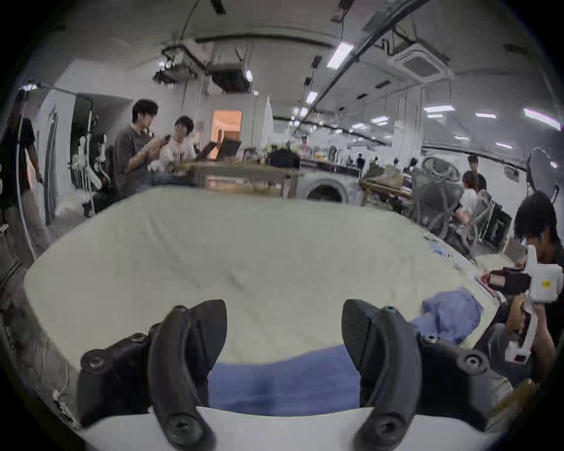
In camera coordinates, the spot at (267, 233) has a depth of 655 millimeters.
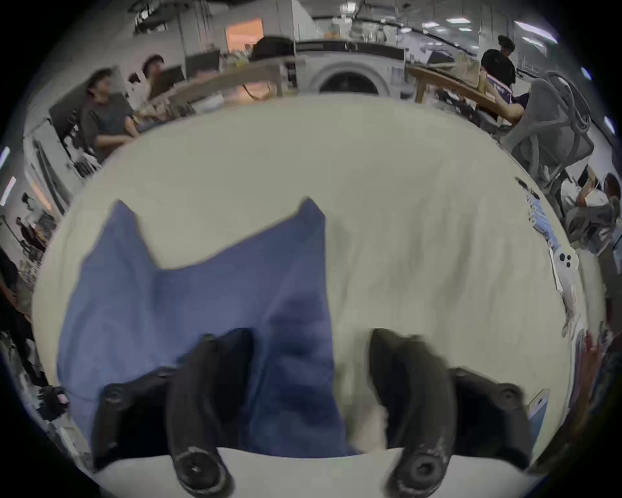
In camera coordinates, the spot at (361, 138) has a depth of 217 millimeters.
